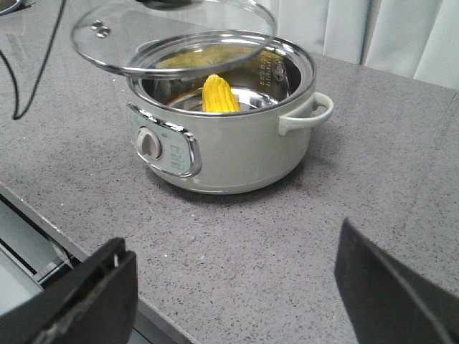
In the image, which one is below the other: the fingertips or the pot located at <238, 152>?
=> In the image, the fingertips are below the pot located at <238, 152>.
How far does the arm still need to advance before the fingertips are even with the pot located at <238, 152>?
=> 275 mm ahead.
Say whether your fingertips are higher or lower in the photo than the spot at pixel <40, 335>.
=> In the photo, the fingertips appear higher than the spot at pixel <40, 335>.
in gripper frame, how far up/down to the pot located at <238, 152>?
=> You'd move 55 mm down.
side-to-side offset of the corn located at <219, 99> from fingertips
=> From here, 17 mm to the left.
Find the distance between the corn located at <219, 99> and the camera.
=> Estimated at 467 mm.
